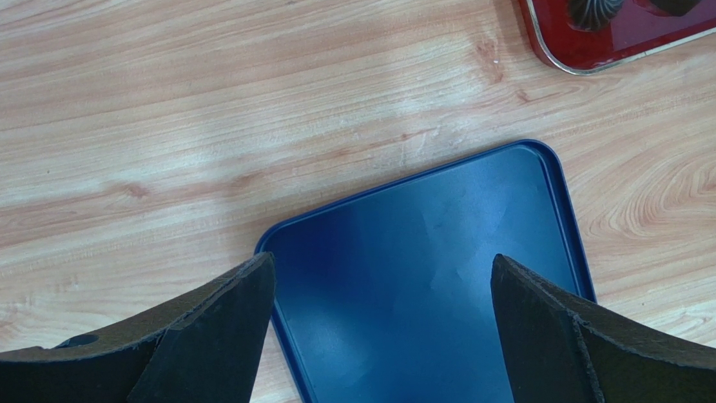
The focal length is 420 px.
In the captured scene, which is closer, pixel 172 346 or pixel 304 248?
pixel 172 346

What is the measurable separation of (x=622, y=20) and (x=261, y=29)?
214 millimetres

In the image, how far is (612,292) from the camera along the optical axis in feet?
0.860

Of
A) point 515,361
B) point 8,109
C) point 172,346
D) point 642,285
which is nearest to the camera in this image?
point 172,346

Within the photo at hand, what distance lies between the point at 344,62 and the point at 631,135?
0.611 feet

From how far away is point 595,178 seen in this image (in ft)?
0.838

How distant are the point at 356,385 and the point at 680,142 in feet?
0.854

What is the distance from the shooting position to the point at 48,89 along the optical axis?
22.2 centimetres

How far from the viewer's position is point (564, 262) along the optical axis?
0.838 ft

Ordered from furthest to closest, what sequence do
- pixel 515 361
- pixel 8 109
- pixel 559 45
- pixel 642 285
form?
1. pixel 642 285
2. pixel 559 45
3. pixel 8 109
4. pixel 515 361

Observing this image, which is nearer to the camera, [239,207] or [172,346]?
[172,346]

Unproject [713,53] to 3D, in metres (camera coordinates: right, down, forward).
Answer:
(0.231, -0.096, 0.258)

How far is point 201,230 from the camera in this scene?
23.4 centimetres

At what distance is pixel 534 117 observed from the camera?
0.816ft

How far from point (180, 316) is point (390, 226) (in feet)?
0.536

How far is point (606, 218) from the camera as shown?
0.847ft

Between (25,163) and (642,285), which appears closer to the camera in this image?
(25,163)

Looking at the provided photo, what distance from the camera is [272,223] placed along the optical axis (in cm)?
23.7

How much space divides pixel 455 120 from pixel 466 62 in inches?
1.35

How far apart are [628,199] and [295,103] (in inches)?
8.53

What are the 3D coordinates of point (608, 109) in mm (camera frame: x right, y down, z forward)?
(157, -57, 253)

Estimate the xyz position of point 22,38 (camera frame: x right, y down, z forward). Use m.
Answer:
(-0.166, -0.080, 0.219)

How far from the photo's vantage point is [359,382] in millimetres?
249
